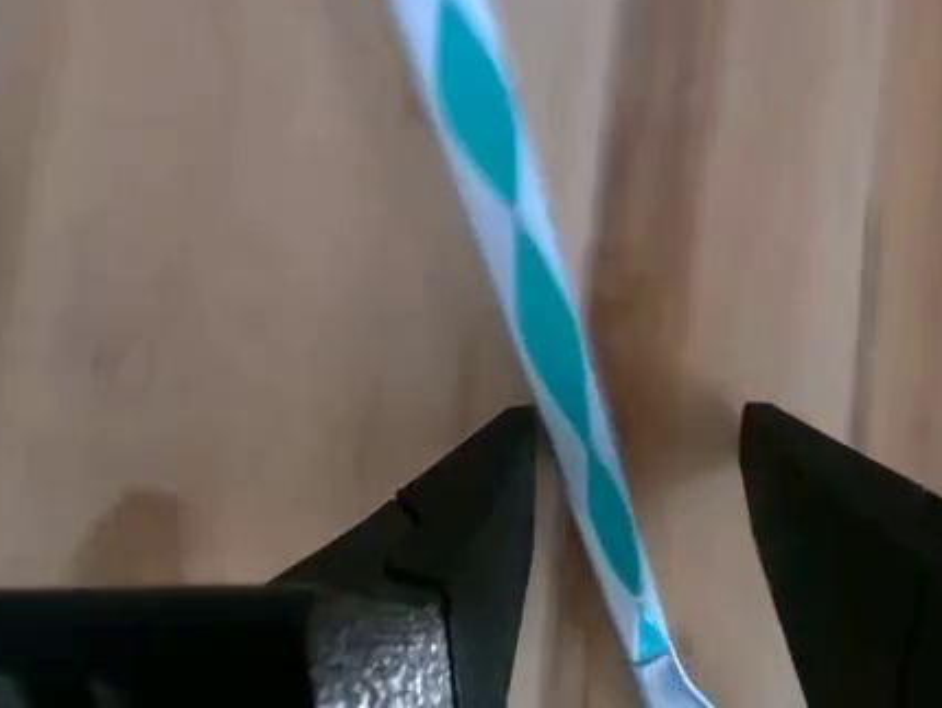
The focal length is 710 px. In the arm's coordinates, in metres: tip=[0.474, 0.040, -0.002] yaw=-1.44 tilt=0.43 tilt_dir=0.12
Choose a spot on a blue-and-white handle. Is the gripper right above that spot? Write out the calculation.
Blue-and-white handle: pixel (518, 248)
Going straight down, the gripper lands at: (643, 433)
Gap right in the picture ≈ -0.020 m
Gap up in the picture ≈ 0.029 m
Picture right, in the arm's axes = (cos(yaw), sin(yaw)) = (cos(-1.44), sin(-1.44)) = (0.130, -0.991)
Picture up, in the arm's axes = (-sin(yaw), cos(yaw)) = (0.991, 0.130)
Move = gap right * picture right + gap up * picture up = -0.020 * (0.130, -0.991) + 0.029 * (0.991, 0.130) = (0.026, 0.024) m
New position = tip + move = (0.474, 0.040) + (0.026, 0.024) = (0.500, 0.064) m
Length of the move = sqrt(0.026^2 + 0.024^2) = 0.035 m
Lined up (within 0.02 m)? 0.035 >= 0.02, so no
